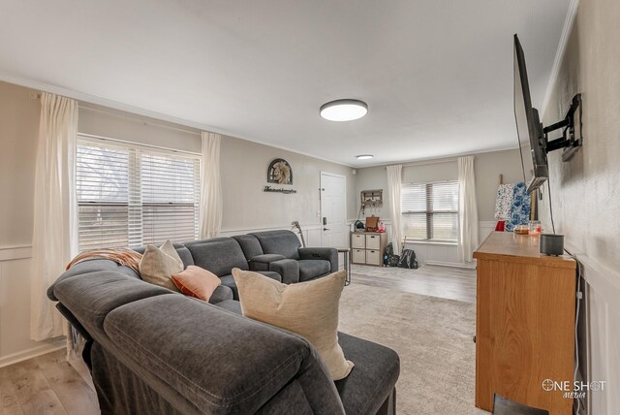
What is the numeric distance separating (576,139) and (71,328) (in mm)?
3841

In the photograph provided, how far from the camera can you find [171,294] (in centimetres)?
108

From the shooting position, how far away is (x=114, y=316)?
897mm

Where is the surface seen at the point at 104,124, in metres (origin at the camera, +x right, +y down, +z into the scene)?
(-2.11, -0.85, 2.81)

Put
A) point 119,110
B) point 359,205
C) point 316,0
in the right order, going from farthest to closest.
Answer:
point 359,205 > point 119,110 > point 316,0

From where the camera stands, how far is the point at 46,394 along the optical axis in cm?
188

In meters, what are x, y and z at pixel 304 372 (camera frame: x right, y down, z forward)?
(-0.01, 0.44, 0.72)

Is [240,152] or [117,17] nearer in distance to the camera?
[117,17]

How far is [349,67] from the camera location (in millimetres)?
2129

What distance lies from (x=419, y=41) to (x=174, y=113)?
104 inches

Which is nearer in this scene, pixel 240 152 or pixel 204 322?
pixel 204 322

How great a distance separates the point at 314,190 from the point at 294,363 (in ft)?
16.2

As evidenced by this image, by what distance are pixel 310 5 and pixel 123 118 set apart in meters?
2.49

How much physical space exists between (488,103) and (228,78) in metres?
2.62

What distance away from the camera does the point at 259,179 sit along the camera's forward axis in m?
4.38

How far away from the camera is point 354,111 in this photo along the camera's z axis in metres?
2.83

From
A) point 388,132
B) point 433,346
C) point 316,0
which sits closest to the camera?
point 316,0

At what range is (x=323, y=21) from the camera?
1613 millimetres

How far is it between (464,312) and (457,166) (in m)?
3.43

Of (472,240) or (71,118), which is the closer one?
(71,118)

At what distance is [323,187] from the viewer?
5.81 metres

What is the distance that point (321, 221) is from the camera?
18.8 feet

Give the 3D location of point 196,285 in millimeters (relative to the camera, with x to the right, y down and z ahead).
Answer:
(-852, 584, 2049)
